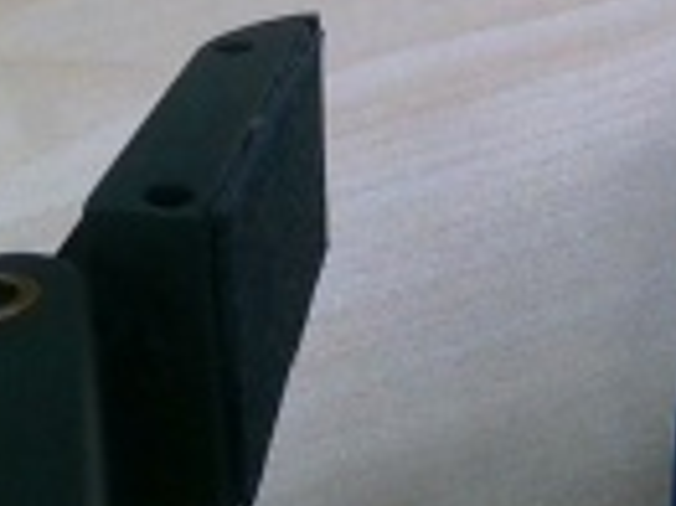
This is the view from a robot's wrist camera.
Find which of the point at (2, 116) and the point at (188, 436) lies farther from the camera.
a: the point at (188, 436)
b: the point at (2, 116)
b
Distance of the point at (162, 503) relative to the point at (188, 436) in centimetres?
0.6 cm.
nearer the camera? the point at (528, 167) or the point at (162, 503)
a: the point at (528, 167)
b: the point at (162, 503)
b
What depth would a depth sensor at the camera report for the point at (508, 188)?
a: 28.5 cm
b: 15.1 cm
c: 53.9 cm
d: 101.9 cm
b
What depth does the camera see the point at (616, 281) at?
a: 31.2 cm
b: 14.4 cm
c: 67.5 cm
b
distance camera the point at (374, 291)
a: 14.7 cm
b: 28.7 cm
c: 56.0 cm
a
